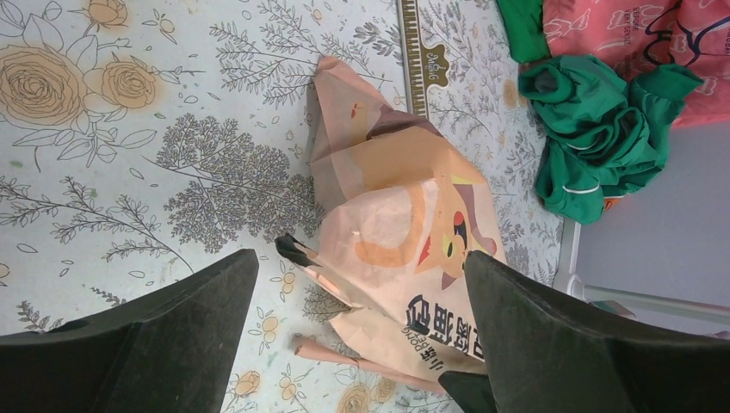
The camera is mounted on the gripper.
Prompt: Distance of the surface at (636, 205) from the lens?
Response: ~66.4 centimetres

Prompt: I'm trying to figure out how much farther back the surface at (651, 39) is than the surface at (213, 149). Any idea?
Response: ~31.5 centimetres

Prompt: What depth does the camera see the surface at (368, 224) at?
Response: ~20.7 centimetres

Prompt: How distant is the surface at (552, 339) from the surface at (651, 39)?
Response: ~68.3 centimetres

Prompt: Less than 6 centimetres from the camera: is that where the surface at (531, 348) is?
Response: no

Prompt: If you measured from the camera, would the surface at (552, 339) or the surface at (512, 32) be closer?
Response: the surface at (552, 339)

